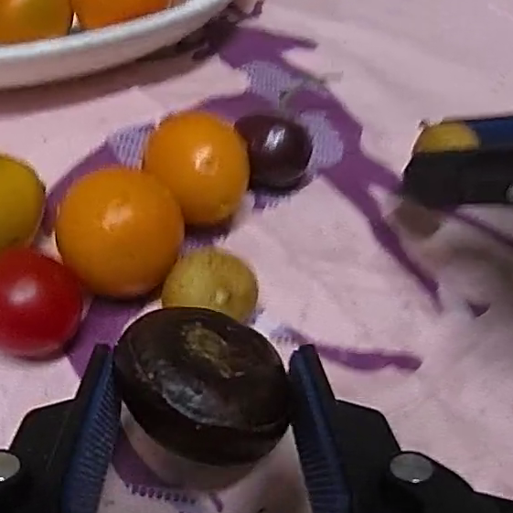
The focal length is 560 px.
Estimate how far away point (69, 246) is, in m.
0.151
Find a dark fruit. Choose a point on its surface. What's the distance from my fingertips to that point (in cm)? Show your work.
Where the fingertips would meet: pixel (201, 370), depth ≈ 13.1 cm
Dark fruit: pixel (204, 386), depth ≈ 10.4 cm
Ahead = object depth - fingertip depth = 10.4 - 13.1 = -2.7 cm
Right of the fingertips ≈ 0.1 cm
Down from the fingertips ≈ -0.4 cm
Straight-line distance = sqrt(ahead^2 + right^2 + down^2) = sqrt((-2.7)^2 + 0.1^2 + (-0.4)^2) = 2.7 cm
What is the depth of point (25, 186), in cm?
16.4
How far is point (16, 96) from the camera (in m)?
0.227
